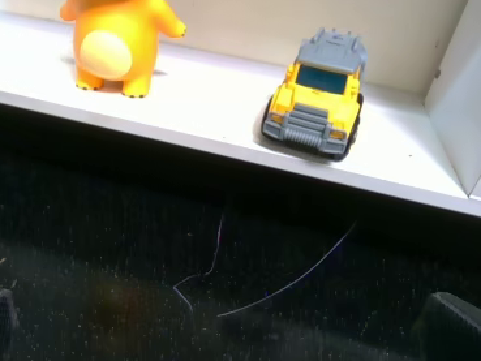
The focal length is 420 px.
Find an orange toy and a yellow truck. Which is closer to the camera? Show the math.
Orange toy: at (120, 13), depth: about 30.6 cm
Yellow truck: at (312, 115), depth: about 27.2 cm
Comparison: 27.2 < 30.6
Answer: yellow truck
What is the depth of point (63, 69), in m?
0.374
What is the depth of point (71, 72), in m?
0.370
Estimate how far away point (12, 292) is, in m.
0.283
